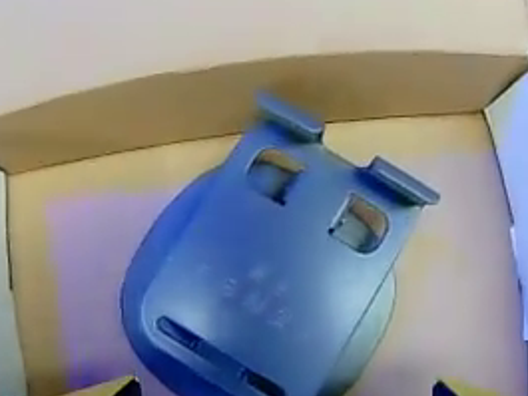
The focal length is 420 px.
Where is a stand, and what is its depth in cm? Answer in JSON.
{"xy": [262, 297], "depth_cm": 11.0}
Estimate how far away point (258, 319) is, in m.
0.109
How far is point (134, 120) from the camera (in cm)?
11.9
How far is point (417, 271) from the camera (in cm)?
13.6
